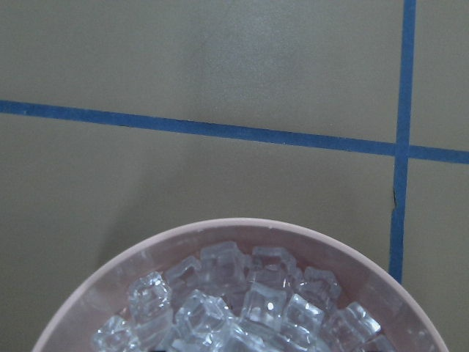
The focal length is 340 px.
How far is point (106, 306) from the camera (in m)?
0.19
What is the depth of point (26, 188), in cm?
25.3
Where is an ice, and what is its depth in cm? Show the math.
Location: (116, 336)
Opposite edges: (95, 333), (134, 333)
Size in the image = 134 − 95 = 39 px
True size ≈ 2.1 cm
Depth = focal length × true size / size in the image = 340 × 2.1 / 39 = 18.3 cm
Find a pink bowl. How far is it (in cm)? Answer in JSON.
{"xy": [365, 284], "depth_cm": 17.3}
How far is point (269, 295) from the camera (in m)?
0.19
